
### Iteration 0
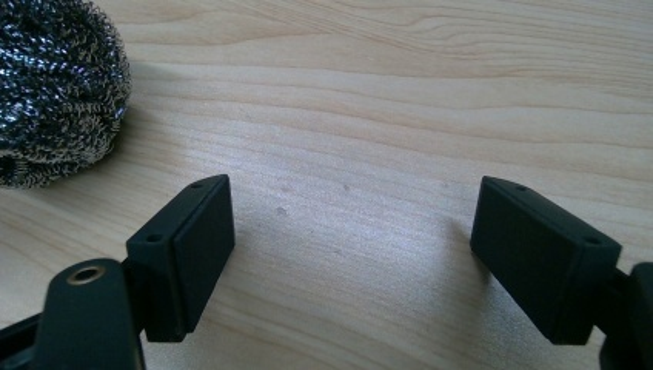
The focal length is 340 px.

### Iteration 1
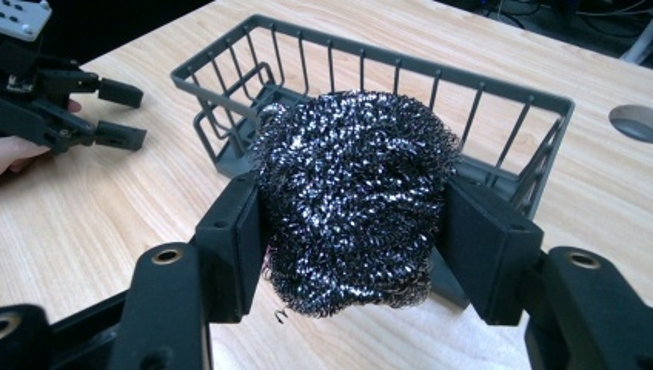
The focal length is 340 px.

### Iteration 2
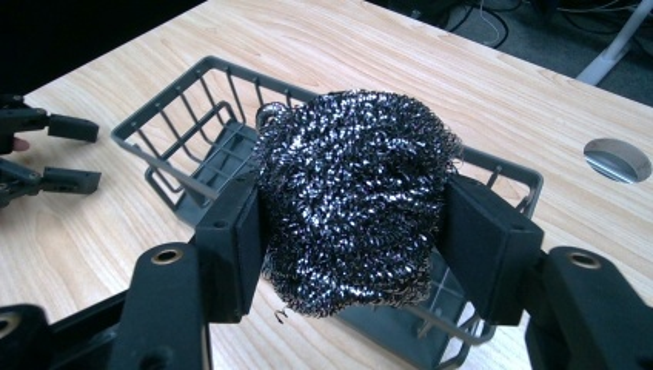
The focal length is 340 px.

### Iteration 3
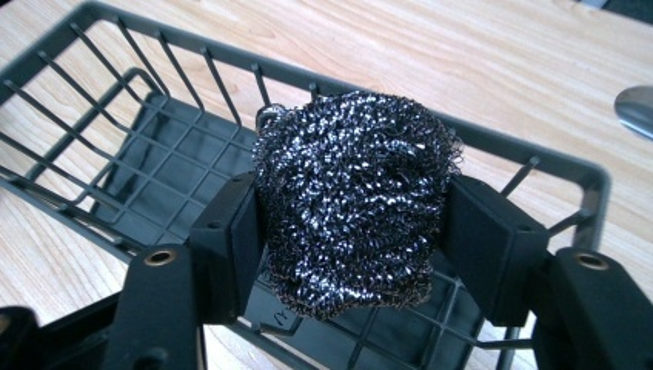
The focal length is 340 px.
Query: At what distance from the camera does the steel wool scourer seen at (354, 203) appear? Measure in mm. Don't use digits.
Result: Seventy-eight millimetres.
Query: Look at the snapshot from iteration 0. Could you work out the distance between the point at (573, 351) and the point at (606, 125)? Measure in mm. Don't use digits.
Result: Eighty-eight millimetres.
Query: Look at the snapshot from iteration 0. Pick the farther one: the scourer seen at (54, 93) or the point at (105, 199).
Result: The point at (105, 199).
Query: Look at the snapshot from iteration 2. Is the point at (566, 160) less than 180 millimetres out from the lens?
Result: No.
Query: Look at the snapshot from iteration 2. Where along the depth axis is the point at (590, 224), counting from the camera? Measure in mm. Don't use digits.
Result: Two hundred fifty-five millimetres.
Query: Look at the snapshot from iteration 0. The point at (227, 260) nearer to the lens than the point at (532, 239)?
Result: No.
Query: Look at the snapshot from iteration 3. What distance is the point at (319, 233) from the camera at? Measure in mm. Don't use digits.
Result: Seventy-nine millimetres.
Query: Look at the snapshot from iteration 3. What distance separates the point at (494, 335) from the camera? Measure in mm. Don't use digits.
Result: One hundred sixty-eight millimetres.
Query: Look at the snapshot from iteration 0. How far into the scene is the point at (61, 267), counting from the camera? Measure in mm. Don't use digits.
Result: Ninety-nine millimetres.
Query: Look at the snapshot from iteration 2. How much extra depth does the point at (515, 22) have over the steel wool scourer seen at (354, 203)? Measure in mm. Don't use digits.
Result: One thousand four hundred fifty millimetres.
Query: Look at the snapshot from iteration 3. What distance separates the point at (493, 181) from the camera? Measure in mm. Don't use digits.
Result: Two hundred thirteen millimetres.
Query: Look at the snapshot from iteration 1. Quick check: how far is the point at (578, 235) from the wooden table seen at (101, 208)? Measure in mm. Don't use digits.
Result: Three hundred eighty-three millimetres.
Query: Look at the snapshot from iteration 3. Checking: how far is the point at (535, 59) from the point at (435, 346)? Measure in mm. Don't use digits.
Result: Two hundred twenty-eight millimetres.
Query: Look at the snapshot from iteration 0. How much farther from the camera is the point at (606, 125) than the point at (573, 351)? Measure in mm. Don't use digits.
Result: Forty-two millimetres.
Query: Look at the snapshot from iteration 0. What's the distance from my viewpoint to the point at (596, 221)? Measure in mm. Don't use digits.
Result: One hundred seven millimetres.
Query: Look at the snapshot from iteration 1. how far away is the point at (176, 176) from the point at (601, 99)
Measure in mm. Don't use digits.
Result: Four hundred seven millimetres.
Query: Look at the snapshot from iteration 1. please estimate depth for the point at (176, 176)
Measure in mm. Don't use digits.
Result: Three hundred eight millimetres.
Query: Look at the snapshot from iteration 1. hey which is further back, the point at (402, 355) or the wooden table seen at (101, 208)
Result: The wooden table seen at (101, 208).
